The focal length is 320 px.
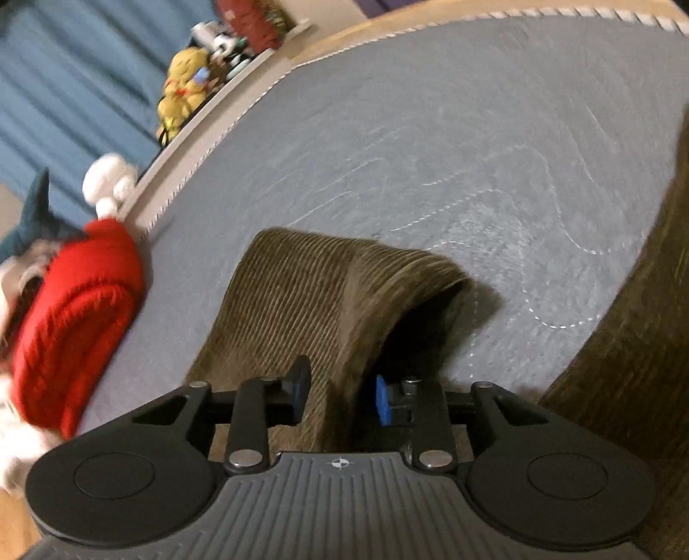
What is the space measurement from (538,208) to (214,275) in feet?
1.30

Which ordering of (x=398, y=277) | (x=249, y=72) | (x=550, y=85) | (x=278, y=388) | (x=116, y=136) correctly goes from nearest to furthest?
(x=278, y=388)
(x=398, y=277)
(x=550, y=85)
(x=249, y=72)
(x=116, y=136)

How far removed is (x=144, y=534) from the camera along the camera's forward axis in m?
0.03

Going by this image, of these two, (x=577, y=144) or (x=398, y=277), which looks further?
(x=577, y=144)

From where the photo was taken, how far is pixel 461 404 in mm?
86

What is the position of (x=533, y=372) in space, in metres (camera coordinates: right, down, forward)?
(0.094, 0.040, 0.136)

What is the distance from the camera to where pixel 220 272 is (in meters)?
0.42

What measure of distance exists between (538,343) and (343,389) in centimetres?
10.1

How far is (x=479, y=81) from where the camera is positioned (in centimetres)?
28.6

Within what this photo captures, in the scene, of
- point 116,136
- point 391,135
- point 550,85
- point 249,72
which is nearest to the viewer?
point 550,85

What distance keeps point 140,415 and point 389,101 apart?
17.45 inches

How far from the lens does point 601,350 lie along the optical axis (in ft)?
0.37

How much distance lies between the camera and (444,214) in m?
0.23

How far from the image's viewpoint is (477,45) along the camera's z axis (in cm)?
33.7

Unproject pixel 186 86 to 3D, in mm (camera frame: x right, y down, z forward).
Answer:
(-626, -815, 988)

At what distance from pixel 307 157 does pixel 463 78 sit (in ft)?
0.80

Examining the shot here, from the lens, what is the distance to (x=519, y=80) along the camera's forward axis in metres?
0.25

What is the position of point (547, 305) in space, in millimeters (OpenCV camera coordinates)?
(108, 8, 147)

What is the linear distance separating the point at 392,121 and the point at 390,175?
0.11 m

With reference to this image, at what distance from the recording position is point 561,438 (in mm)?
53

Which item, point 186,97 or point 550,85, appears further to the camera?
point 186,97

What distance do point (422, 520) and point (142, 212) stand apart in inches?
49.64

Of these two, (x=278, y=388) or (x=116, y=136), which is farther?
(x=116, y=136)
